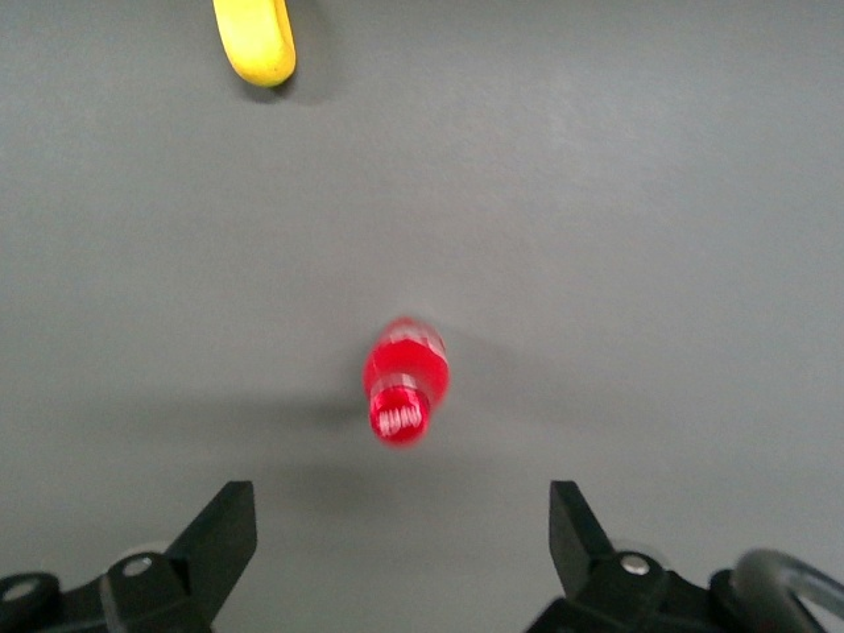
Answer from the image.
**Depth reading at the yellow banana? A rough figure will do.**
~33 cm

